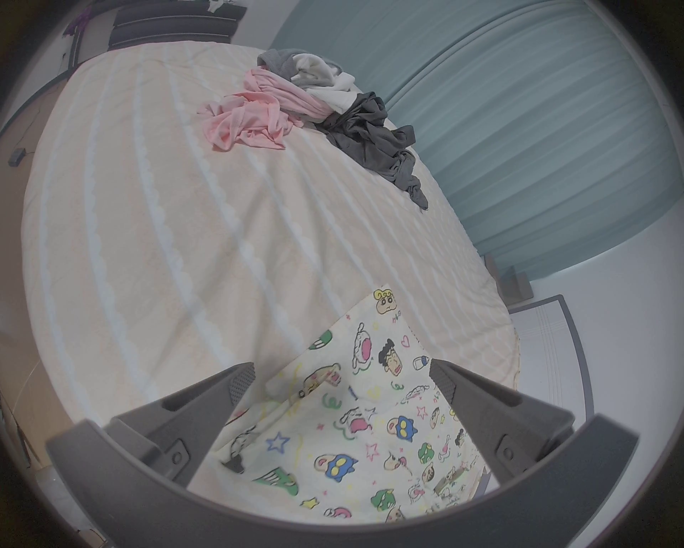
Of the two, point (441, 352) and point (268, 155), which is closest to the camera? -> point (268, 155)
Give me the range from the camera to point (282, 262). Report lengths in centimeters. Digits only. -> 21
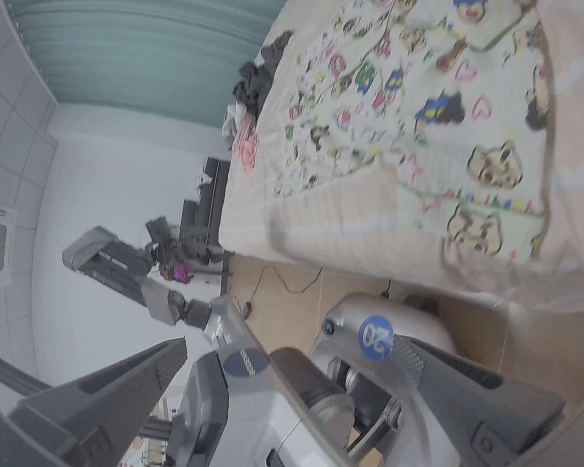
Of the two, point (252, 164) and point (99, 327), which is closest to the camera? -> point (252, 164)
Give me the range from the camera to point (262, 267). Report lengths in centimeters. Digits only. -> 181
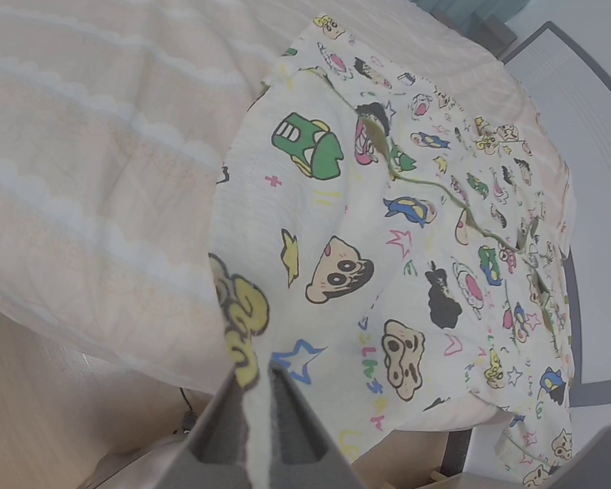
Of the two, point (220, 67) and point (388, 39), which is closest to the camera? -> point (220, 67)
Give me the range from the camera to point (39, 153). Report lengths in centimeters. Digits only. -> 10
